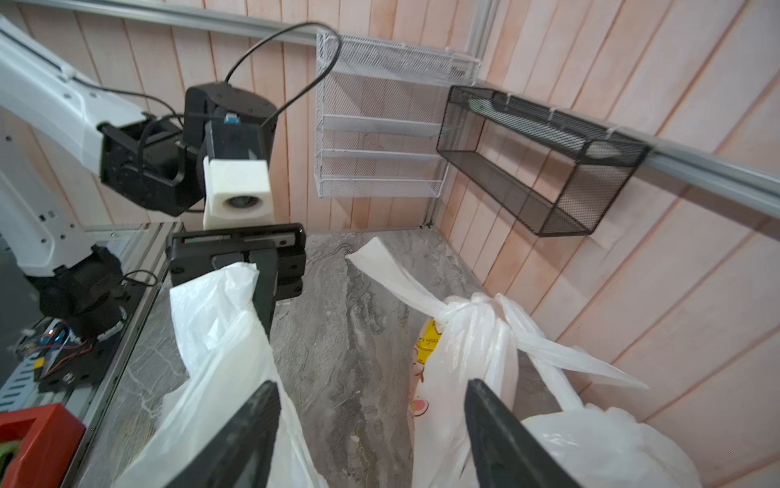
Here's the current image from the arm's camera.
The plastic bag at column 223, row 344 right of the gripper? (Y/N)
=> N
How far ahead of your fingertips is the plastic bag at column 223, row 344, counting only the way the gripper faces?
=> 0.053m
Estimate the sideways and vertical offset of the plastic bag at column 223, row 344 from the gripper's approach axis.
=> 0.088m left; 0.033m down
